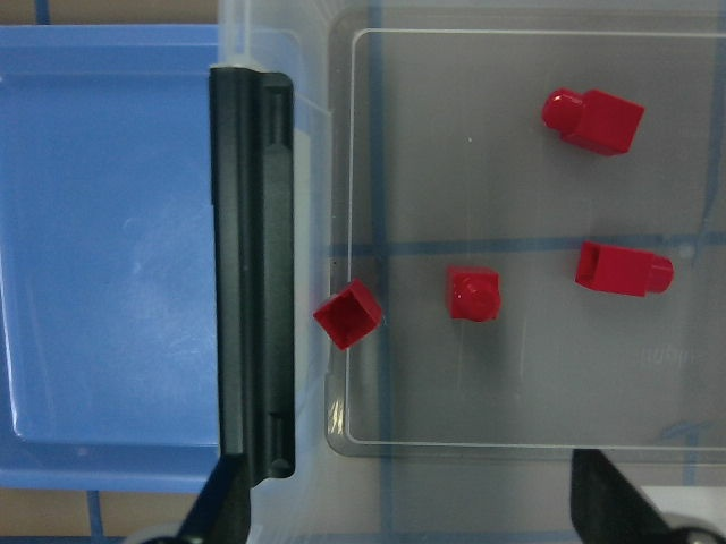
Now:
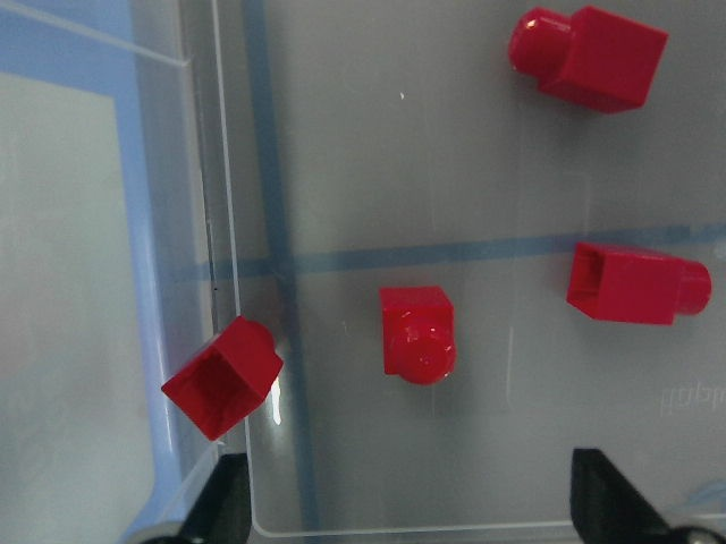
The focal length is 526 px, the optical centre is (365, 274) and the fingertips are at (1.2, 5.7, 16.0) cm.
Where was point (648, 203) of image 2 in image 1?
[632, 218]
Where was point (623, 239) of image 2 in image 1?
[614, 241]
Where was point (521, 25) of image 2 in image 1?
[550, 98]
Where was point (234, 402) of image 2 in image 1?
[354, 329]
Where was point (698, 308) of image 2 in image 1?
[663, 288]
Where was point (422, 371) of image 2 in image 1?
[480, 312]
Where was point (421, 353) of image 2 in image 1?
[479, 300]
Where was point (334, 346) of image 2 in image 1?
[411, 305]
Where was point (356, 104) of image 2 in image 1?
[439, 144]
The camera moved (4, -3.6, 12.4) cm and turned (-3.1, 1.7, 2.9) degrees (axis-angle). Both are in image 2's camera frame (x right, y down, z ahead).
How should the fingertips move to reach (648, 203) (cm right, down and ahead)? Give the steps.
In image 1: (632, 218)
Lens distortion: small
Corrected for the turn = (632, 218) rotated by (3.1, -1.7, -2.9) degrees = (611, 177)
Shift in x = 611 − 648 = -37 px
Pixels from centre = 611 − 365 = 246 px
Depth = (focal length × move right − pixels from centre × move ahead) / shift = (526 × 4 − 246 × 12.4) / (-37) = (2104 − 3050.4) / (-37) = -946.4 / (-37) = 25.6 cm
Right of the camera = (x − centre x) × depth / focal length = (648 − 365) × 25.6 / 526 = 13.8 cm
Down from the camera = (y − centre y) × depth / focal length = (203 − 274) × 25.6 / 526 = -3.5 cm
From the fingertips = (right, down, depth) − fingertips = (13.8, -3.5, 25.6) − (1.2, 5.7, 16.0) = (12.6, -9.2, 9.6) cm
Between the fingers? no
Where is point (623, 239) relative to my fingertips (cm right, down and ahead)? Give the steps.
In image 1: (614, 241)
Lens distortion: small
Corrected for the turn = (614, 241) rotated by (3.1, -1.7, -2.9) degrees = (594, 201)
Shift in y = 201 − 239 = -38 px
Pixels from centre = 201 − 274 = -73 px
Depth = (focal length × move down − pixels from centre × move ahead) / shift = (526 × (-3.6) − (-73) × 12.4) / (-38) = (-1893.6 − (-905.2)) / (-38) = -988.4 / (-38) = 26.0 cm
Right of the camera = (x − centre x) × depth / focal length = (623 − 365) × 26.0 / 526 = 12.8 cm
Down from the camera = (y − centre y) × depth / focal length = (239 − 274) × 26.0 / 526 = -1.7 cm
From the fingertips = (right, down, depth) − fingertips = (12.8, -1.7, 26.0) − (1.2, 5.7, 16.0) = (11.6, -7.4, 10.0) cm
Between the fingers? no
